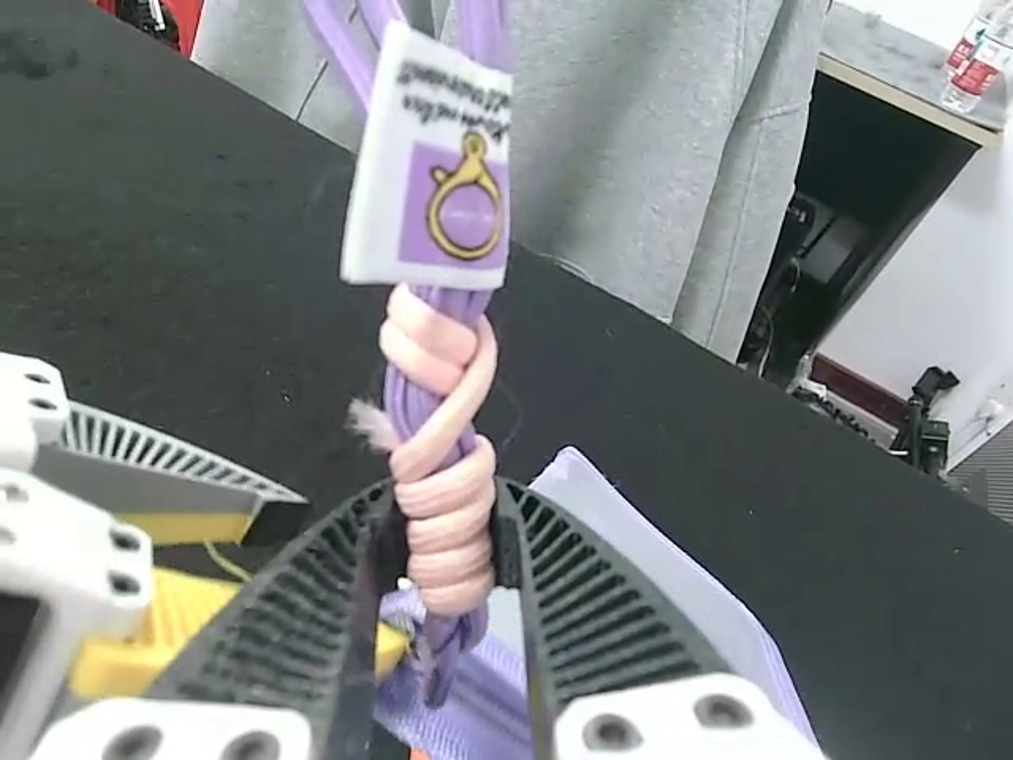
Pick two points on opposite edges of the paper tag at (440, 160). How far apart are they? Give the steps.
True span ≈ 2.1 cm
Opposite edges: (362, 151), (507, 168)
Span in the image = √((507 − 362)² + (168 − 151)²) = 146 px
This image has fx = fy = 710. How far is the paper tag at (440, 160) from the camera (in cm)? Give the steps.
Depth = focal length × true span ÷ span in the image = 710 × 2.1 ÷ 146 = 10.2 cm
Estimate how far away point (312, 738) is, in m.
0.07
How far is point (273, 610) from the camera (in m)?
0.09
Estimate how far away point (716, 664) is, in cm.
8.3
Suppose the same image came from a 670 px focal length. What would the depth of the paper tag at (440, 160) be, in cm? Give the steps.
Depth = focal length × true span ÷ span in the image = 670 × 2.1 ÷ 146 = 9.6 cm
